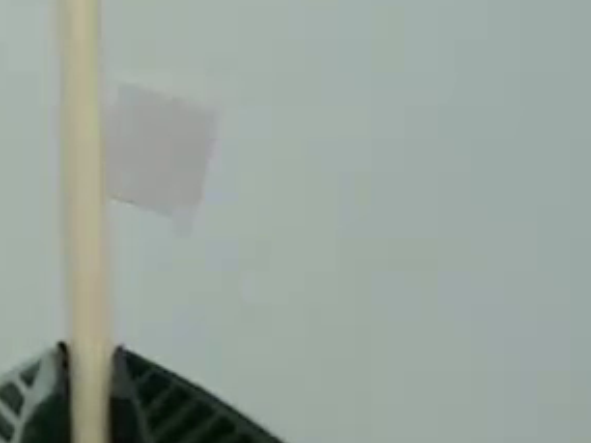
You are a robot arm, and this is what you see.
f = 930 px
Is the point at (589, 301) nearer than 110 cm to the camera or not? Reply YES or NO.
YES
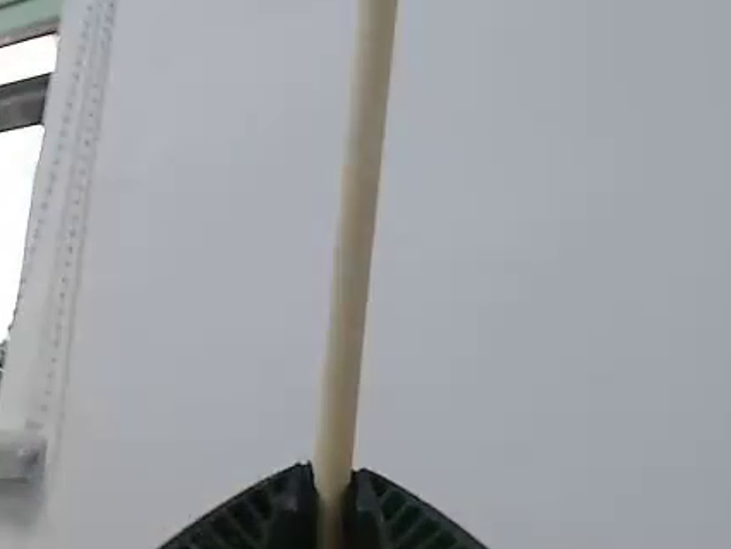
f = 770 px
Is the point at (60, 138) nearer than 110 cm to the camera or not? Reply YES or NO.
YES
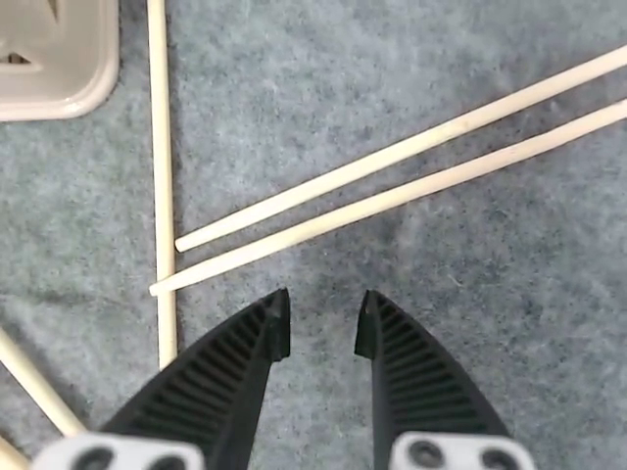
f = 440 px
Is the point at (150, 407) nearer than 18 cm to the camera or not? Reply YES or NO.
YES
